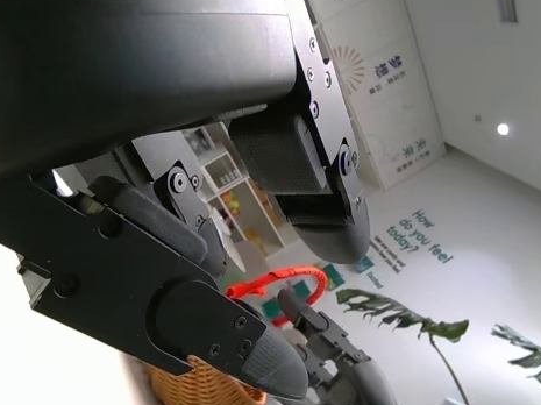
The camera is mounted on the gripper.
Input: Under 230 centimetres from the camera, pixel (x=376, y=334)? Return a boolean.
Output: false
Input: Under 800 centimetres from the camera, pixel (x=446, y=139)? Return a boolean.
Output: true
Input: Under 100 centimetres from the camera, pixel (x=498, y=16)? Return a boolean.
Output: false
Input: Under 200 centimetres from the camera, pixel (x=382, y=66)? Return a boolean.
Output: false
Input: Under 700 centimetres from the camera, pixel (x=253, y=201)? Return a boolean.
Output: true
